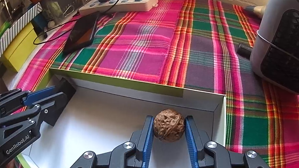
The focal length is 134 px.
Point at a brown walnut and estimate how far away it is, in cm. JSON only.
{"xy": [168, 125], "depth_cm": 10.7}
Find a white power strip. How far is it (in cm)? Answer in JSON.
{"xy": [119, 4], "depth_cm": 27.5}
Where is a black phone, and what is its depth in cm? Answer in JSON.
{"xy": [81, 34], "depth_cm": 23.0}
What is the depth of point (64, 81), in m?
0.137
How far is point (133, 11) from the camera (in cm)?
28.3
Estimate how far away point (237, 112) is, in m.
0.136
